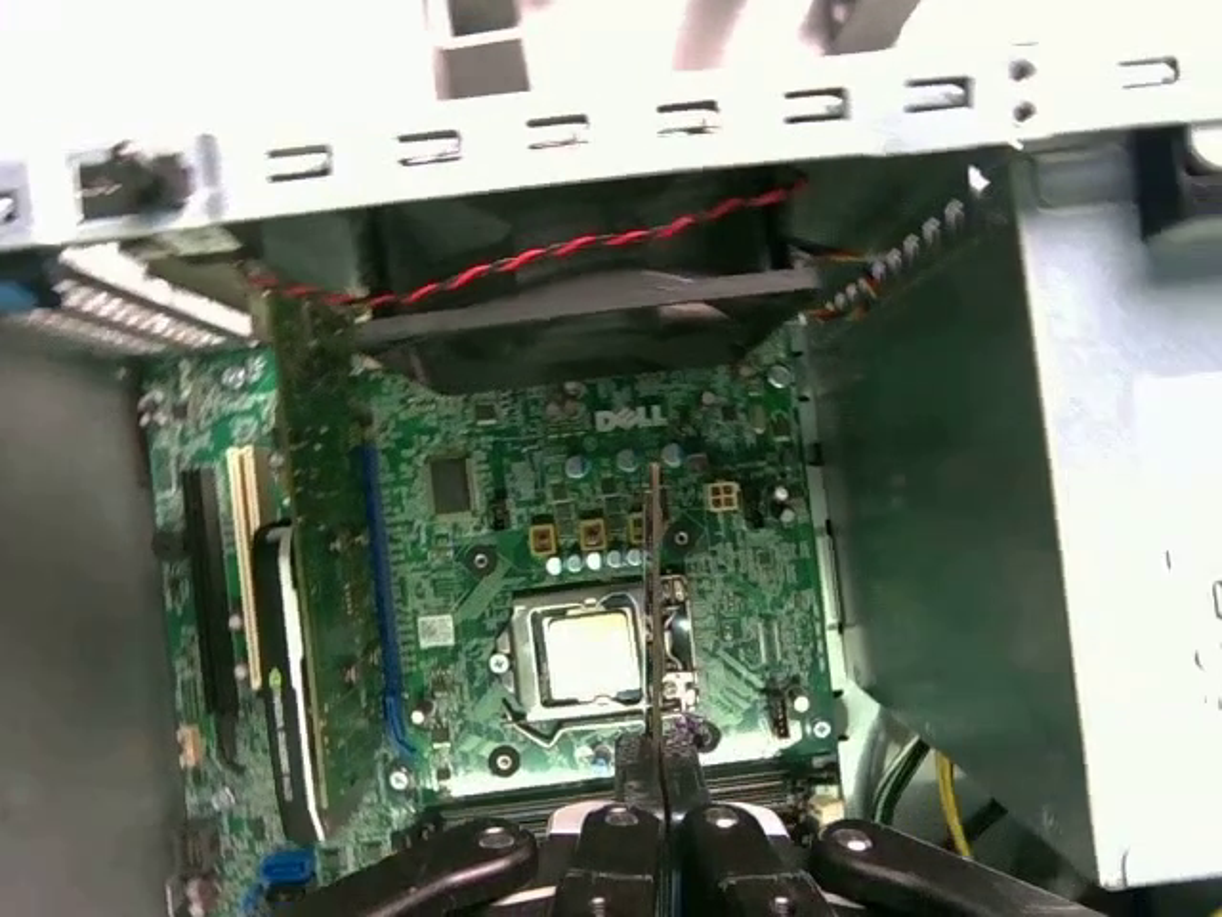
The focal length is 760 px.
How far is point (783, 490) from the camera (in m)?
0.282
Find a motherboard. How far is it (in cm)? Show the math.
Location: (447, 549)
Endpoints: (168, 615), (818, 571)
Span in pixels = √((818 − 168)² + (615 − 571)²) = 651 px
True span ≈ 24.3 cm
Depth = focal length × true span / span in pixels = 760 × 24.3 / 651 = 28.4 cm
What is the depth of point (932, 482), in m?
0.197
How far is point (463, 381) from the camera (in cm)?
21.6
